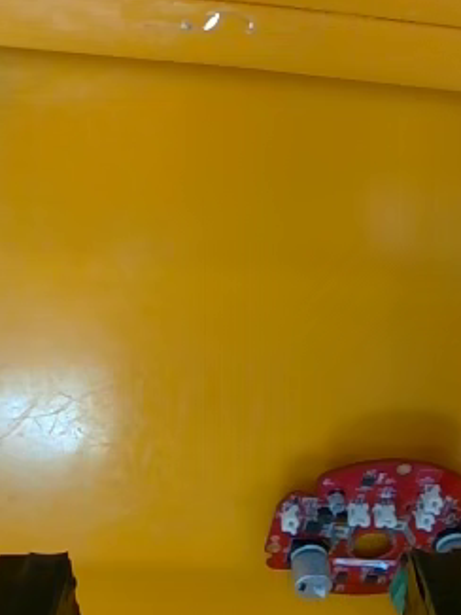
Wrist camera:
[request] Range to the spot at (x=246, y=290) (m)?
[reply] Roughly 0.275 metres
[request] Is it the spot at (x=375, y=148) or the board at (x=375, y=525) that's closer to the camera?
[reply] The spot at (x=375, y=148)
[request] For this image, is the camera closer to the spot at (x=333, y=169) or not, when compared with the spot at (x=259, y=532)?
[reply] Yes
